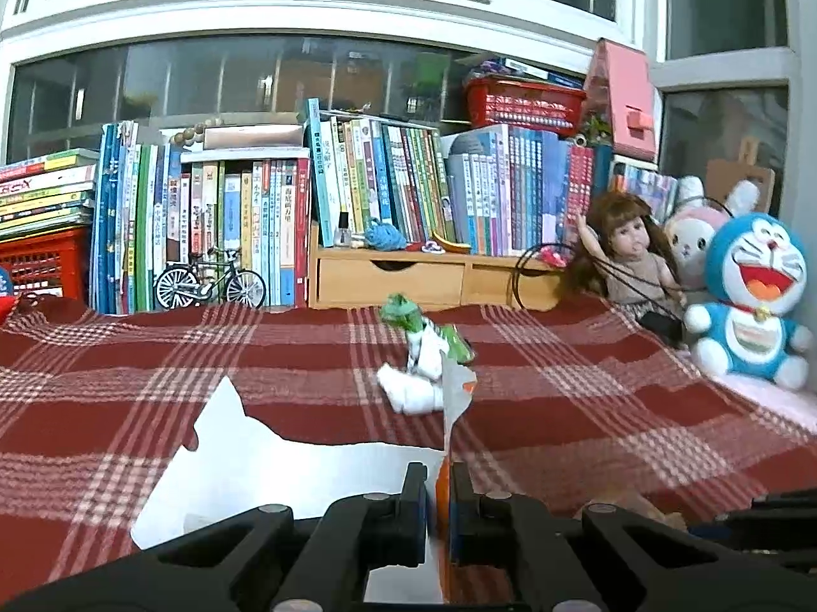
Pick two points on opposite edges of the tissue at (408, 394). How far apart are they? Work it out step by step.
Actual size ≈ 3.4 cm
Edges: (402, 413), (415, 375)
Size in the image = √((415 - 402)² + (413 - 375)²) = 40 px
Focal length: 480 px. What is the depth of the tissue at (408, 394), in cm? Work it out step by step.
Distance = focal length · actual size / size in the image = 480 · 3.4 / 40 = 40.8 cm
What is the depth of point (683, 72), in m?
0.786
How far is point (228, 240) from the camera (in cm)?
68.3
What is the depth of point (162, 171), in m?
0.589
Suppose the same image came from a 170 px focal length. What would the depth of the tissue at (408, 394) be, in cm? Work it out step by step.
Distance = focal length · actual size / size in the image = 170 · 3.4 / 40 = 14.4 cm
